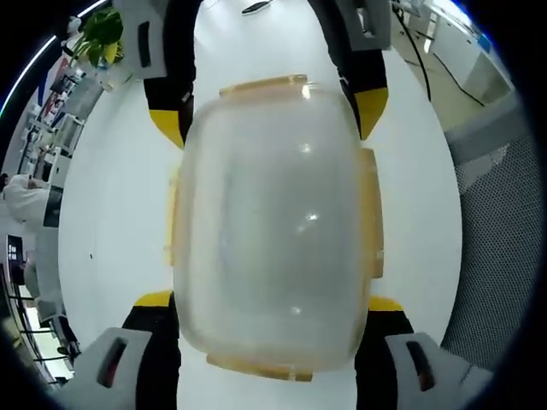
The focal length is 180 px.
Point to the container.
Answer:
(273, 226)

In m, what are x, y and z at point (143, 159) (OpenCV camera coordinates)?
(-0.195, -0.079, 0.217)

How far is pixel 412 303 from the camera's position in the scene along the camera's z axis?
116mm

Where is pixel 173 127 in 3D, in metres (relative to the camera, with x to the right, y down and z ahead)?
(-0.058, -0.050, 0.089)

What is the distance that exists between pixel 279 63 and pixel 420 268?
299mm

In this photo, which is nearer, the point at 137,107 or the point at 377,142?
the point at 377,142

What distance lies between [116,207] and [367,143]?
361mm

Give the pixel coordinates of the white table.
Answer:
(111, 213)

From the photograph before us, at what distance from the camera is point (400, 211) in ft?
0.440

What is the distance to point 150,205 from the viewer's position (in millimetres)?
196

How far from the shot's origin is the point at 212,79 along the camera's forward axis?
214 mm

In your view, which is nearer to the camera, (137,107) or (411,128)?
(411,128)

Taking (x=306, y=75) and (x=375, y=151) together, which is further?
(x=306, y=75)

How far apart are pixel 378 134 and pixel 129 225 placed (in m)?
0.333

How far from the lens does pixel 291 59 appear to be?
19.0 centimetres

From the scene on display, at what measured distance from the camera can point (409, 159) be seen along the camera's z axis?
138mm

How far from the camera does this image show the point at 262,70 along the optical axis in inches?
7.69

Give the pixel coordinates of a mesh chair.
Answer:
[495, 213]

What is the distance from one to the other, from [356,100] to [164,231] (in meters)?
0.216

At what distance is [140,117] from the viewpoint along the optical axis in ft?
0.812
